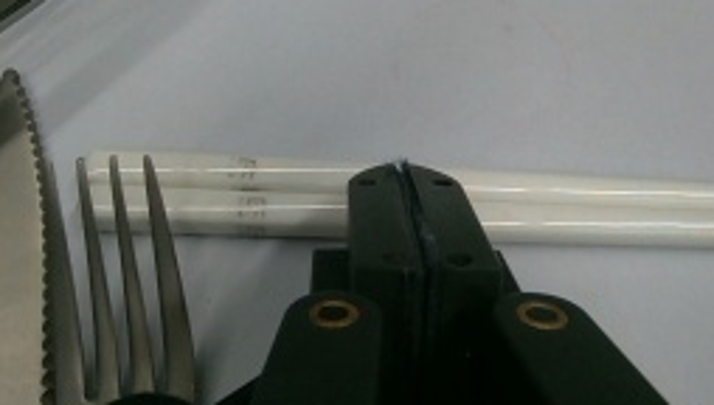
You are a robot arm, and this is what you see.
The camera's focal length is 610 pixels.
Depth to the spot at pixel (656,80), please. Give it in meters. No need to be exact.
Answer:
0.14 meters
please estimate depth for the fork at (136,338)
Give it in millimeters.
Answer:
109 millimeters
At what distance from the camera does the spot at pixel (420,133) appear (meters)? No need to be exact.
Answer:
0.13 meters
